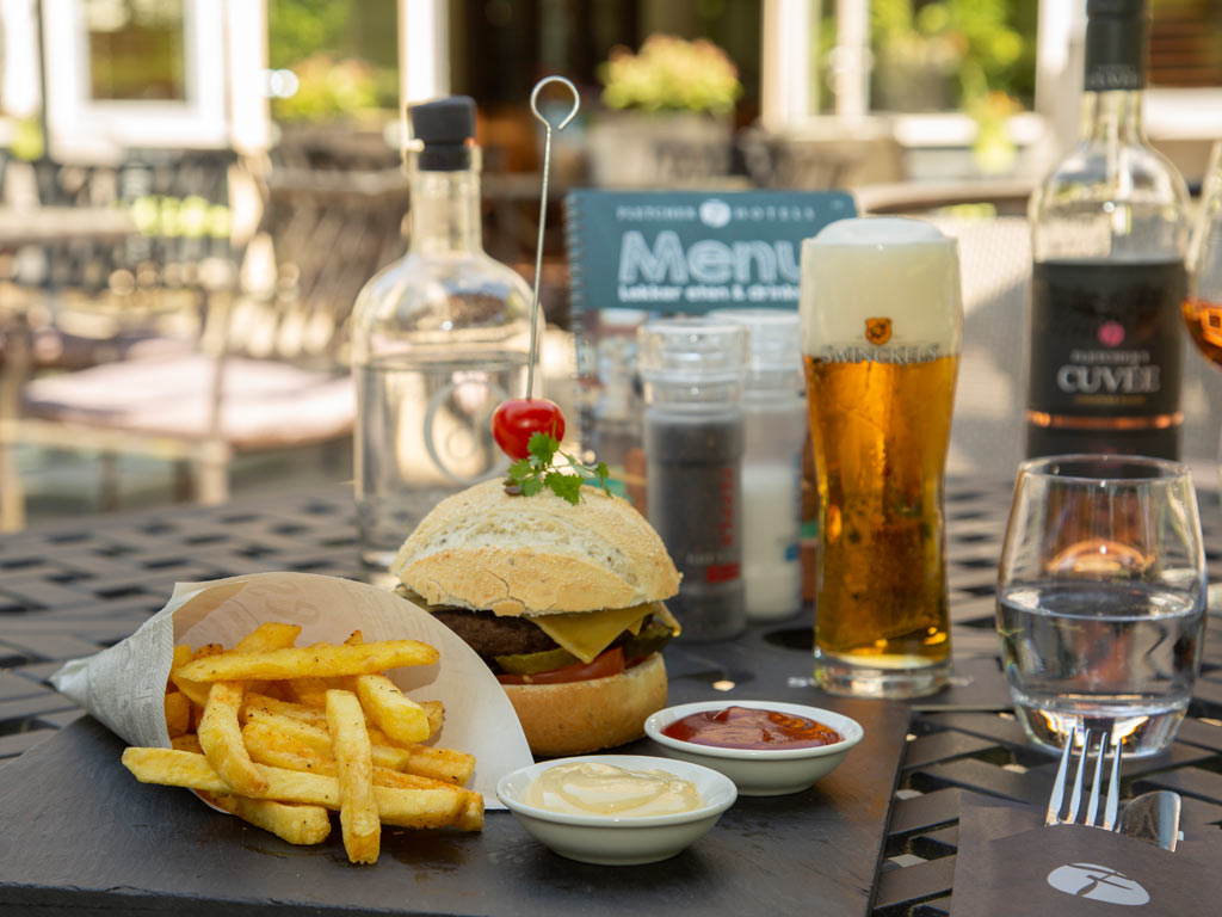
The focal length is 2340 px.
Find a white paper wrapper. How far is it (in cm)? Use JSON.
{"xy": [319, 621], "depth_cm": 83.9}
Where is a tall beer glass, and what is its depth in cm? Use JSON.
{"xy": [881, 449], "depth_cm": 89.4}
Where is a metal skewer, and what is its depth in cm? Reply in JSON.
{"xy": [544, 210], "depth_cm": 88.2}
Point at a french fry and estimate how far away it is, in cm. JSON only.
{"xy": [296, 787], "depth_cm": 74.1}
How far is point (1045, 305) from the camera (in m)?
0.99
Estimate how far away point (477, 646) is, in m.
0.84
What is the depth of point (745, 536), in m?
0.99
